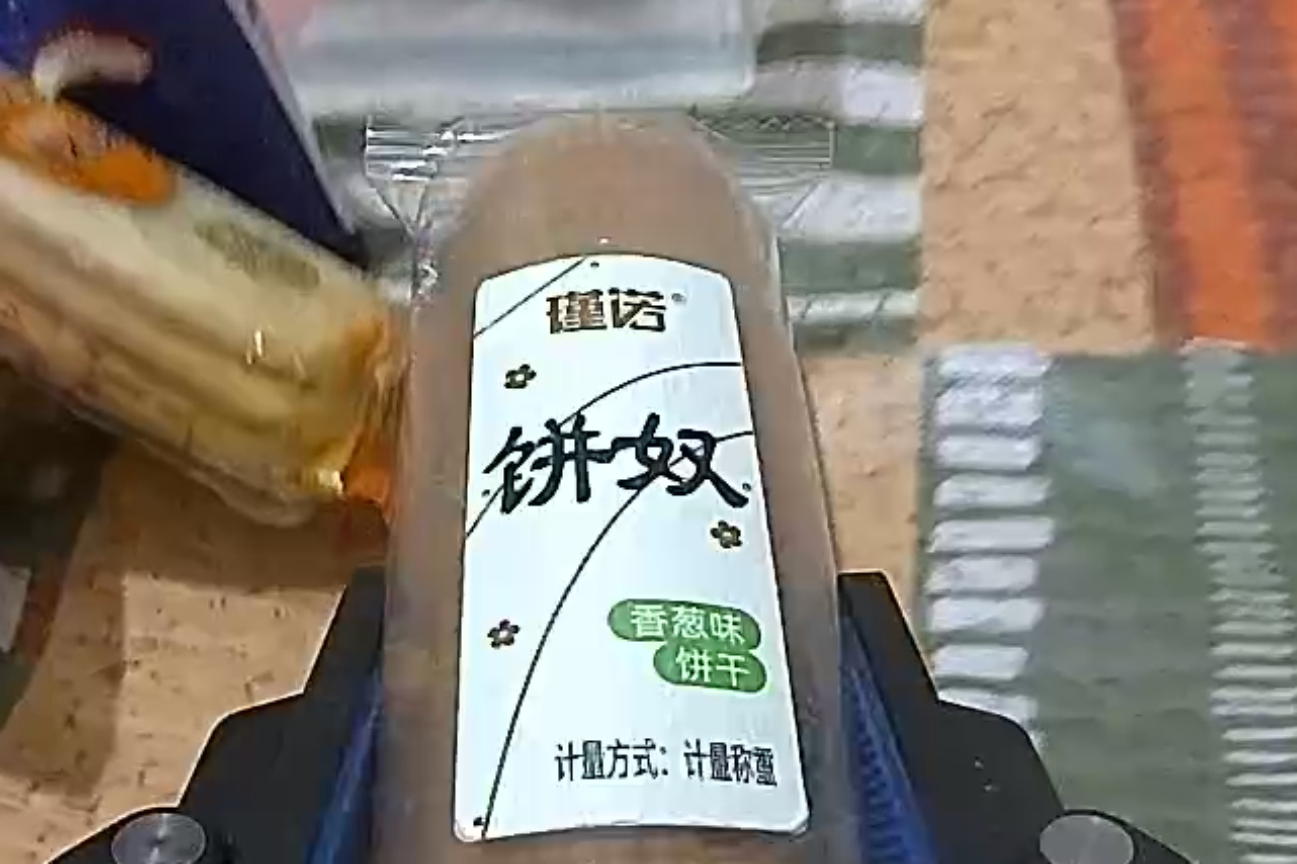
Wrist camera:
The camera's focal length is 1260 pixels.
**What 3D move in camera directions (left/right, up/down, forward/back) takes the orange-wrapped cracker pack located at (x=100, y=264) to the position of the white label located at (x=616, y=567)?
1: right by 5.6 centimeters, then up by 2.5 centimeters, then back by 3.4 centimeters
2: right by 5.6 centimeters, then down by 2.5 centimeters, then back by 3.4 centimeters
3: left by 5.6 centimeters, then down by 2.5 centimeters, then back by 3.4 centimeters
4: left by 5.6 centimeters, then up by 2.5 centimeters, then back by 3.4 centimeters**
2

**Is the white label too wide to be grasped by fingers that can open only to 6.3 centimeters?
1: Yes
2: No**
2

